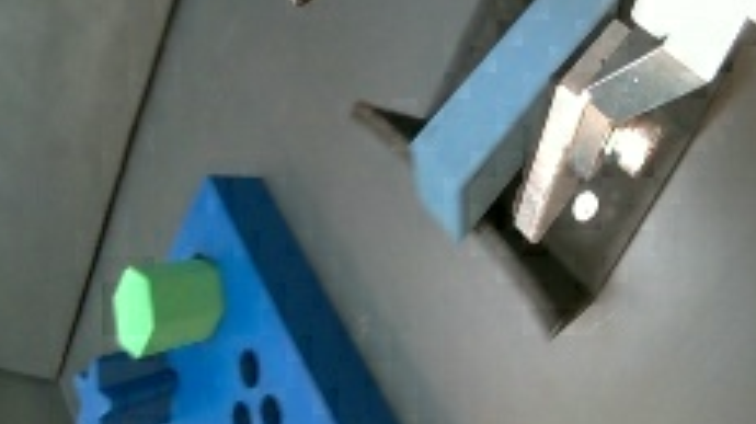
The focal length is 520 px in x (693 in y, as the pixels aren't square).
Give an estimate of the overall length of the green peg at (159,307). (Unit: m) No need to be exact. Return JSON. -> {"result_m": 0.06}
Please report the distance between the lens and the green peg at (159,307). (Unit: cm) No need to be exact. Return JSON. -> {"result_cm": 30}
